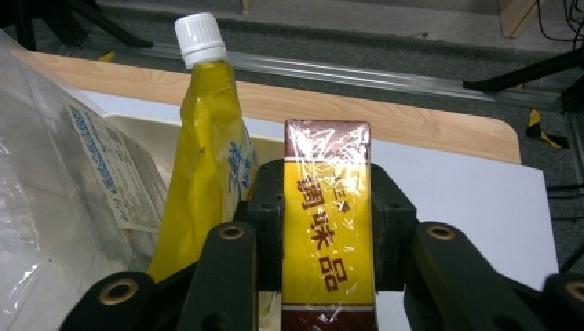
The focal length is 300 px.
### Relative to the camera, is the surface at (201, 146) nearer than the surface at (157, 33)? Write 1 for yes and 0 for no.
1

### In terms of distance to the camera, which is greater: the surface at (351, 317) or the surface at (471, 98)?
The surface at (471, 98).

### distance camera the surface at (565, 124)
Approximately 1025 millimetres.

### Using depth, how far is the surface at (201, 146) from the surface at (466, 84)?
Approximately 1266 millimetres.

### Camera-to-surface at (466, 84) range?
Approximately 1114 millimetres.

